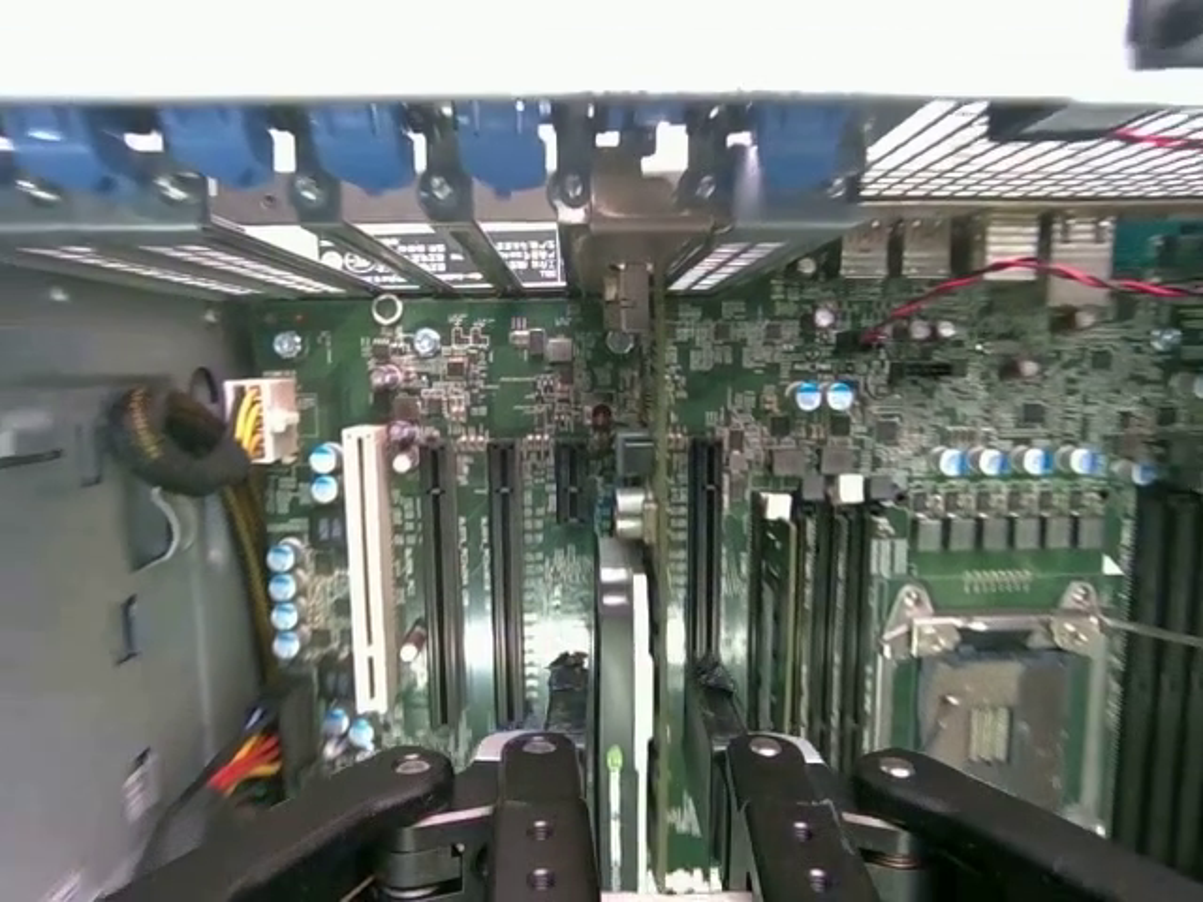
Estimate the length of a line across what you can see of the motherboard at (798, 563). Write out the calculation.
Actual size: about 27.1 cm
Edges: (275, 612), (1136, 532)
Size in the image = sqrt((1136 - 275)^2 + (612 - 532)^2) = 865 px
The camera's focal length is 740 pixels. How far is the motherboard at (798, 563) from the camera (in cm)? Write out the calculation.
Distance from the camera = focal length * actual size / size in the image = 740 * 27.1 / 865 = 23.2 cm
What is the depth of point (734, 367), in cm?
22.6
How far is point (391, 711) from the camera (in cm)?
23.3
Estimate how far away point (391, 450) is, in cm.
22.2
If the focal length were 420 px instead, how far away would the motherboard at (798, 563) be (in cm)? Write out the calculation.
Distance from the camera = focal length * actual size / size in the image = 420 * 27.1 / 865 = 13.2 cm
